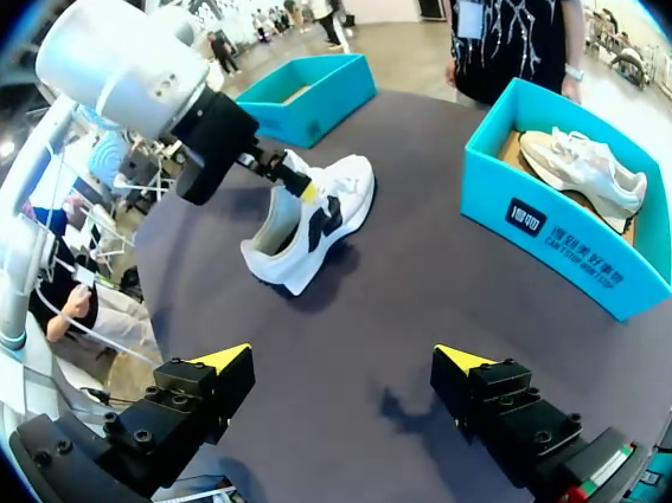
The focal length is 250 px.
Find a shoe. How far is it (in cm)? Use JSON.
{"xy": [286, 252], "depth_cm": 35.9}
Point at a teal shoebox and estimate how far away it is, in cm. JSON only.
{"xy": [305, 97], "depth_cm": 49.1}
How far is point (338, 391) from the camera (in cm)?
32.5
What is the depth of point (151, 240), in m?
0.709
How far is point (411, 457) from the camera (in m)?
0.249
